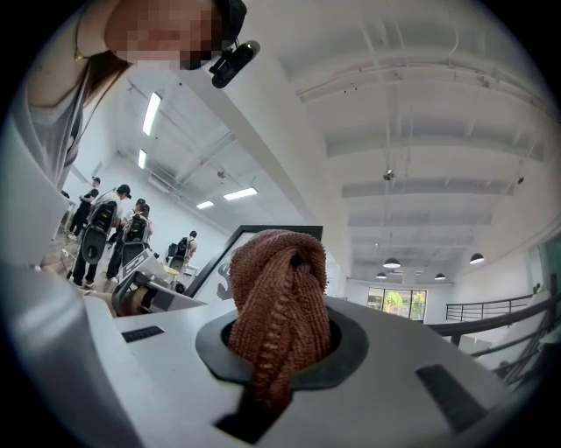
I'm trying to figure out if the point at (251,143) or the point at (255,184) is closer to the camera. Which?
The point at (251,143)

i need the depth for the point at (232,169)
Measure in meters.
3.71 m

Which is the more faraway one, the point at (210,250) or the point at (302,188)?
The point at (210,250)

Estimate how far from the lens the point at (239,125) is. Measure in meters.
0.98 m

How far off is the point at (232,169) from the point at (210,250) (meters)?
4.80 m

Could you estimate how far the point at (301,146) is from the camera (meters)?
1.67 m

